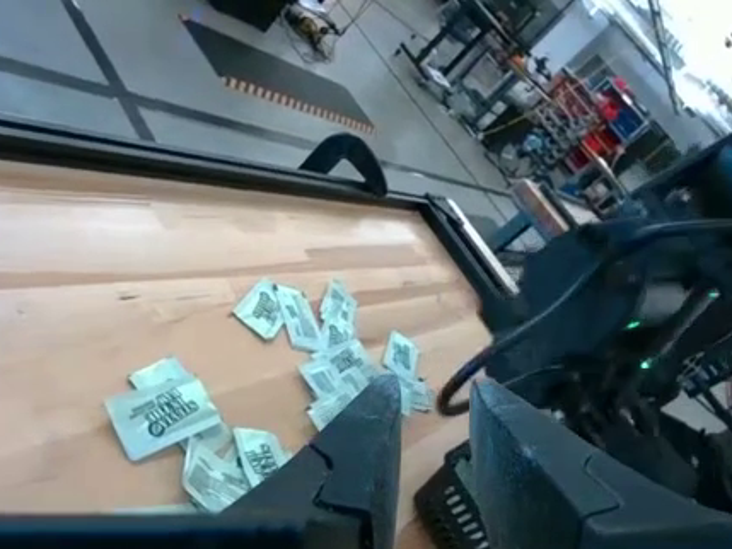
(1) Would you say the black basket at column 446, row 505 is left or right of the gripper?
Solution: right
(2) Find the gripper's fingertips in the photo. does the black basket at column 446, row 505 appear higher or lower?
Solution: lower
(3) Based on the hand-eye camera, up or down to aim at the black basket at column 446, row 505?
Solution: down
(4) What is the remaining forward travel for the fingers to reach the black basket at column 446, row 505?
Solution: about 22.8 centimetres
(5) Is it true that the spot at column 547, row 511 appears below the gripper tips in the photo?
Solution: yes
